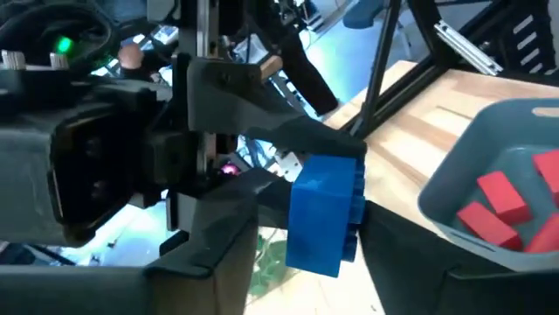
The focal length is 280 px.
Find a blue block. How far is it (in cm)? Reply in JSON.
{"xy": [327, 208], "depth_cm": 9.2}
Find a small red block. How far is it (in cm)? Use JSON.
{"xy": [544, 243], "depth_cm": 29.1}
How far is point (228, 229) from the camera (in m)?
0.075
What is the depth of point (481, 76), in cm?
54.2
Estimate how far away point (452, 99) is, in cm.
55.1
